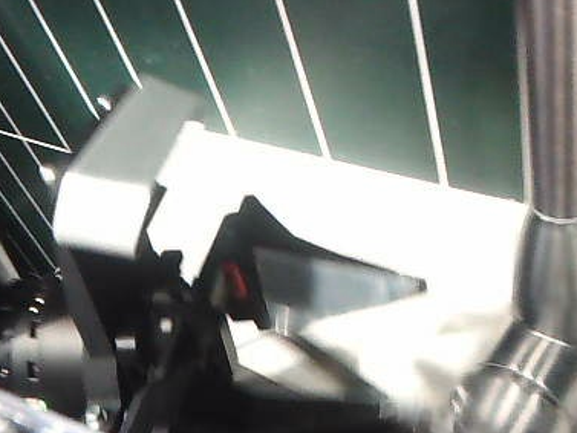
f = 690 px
Which has the larger depth value, the point at [573, 274] or the point at [349, 214]? point at [349, 214]
What's the camera depth reading for the point at [495, 352] in cm? Leave out the unit. 25.3
Which one is deeper in the image, the point at [172, 266] or the point at [343, 192]? point at [343, 192]
Judge whether the point at [299, 162] lies more than 80 centimetres away from the camera. Yes or no? no
